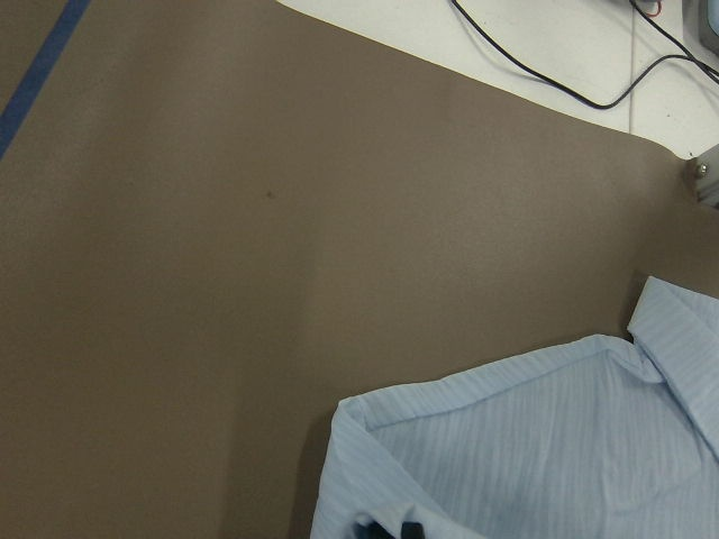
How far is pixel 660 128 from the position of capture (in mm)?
492

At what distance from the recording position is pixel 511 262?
280 millimetres

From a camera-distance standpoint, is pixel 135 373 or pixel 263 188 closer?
pixel 135 373

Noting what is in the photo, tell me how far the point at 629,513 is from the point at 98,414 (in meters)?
0.244

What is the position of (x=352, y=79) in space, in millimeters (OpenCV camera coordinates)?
(-4, -108, 292)

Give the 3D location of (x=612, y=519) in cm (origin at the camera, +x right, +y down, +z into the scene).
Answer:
(11.9, 11.6, 24.5)

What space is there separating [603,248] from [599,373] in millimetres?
73

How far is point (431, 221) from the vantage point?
275mm

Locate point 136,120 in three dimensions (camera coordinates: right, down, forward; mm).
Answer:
(-107, -73, 251)

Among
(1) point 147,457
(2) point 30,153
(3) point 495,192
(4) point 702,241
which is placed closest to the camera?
(1) point 147,457

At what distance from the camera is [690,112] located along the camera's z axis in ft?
1.672

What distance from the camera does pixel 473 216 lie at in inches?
11.14

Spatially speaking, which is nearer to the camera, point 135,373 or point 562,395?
point 135,373

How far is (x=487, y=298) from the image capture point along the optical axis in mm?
269

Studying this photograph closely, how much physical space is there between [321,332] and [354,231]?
0.055 metres

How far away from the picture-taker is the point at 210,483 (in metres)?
0.210

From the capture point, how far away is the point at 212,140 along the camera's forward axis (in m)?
0.258

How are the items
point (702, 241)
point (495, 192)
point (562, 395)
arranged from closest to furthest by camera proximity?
point (562, 395), point (495, 192), point (702, 241)

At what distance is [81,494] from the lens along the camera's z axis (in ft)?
0.647

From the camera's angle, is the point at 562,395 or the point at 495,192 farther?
the point at 495,192

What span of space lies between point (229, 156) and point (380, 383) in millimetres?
132

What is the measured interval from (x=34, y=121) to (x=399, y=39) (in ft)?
1.007

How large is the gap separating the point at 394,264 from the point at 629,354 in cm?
13.4
